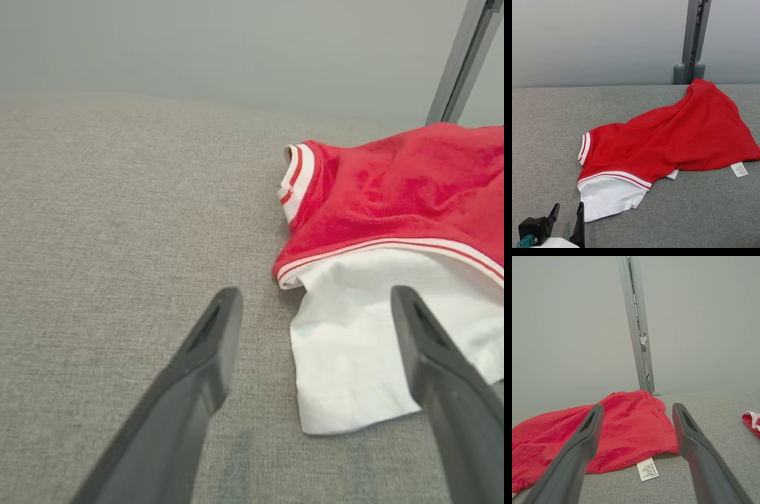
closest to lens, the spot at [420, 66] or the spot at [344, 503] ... The spot at [344, 503].
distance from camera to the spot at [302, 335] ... 181 millimeters.
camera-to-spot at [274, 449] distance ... 152 millimeters.
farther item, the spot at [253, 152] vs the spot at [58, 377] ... The spot at [253, 152].
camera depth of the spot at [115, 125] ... 351 millimeters.
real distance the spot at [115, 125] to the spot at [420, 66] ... 520 millimeters.
